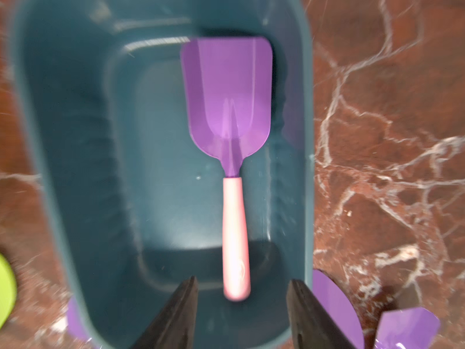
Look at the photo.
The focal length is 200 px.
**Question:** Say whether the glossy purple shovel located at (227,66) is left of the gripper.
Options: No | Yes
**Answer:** Yes

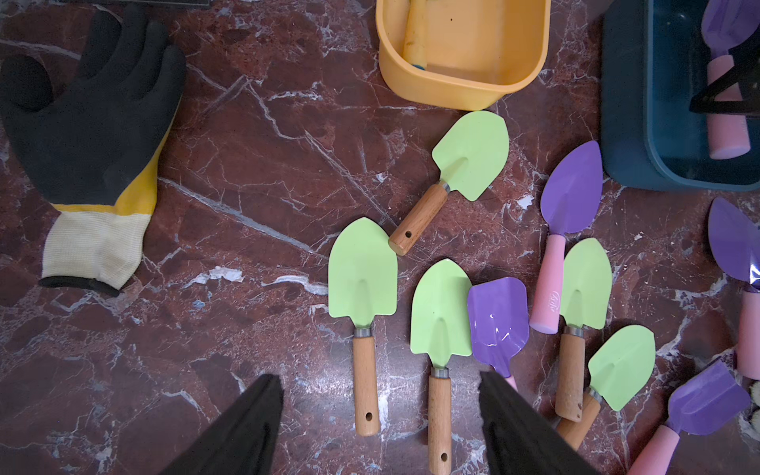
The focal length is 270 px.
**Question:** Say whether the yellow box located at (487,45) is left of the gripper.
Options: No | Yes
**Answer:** No

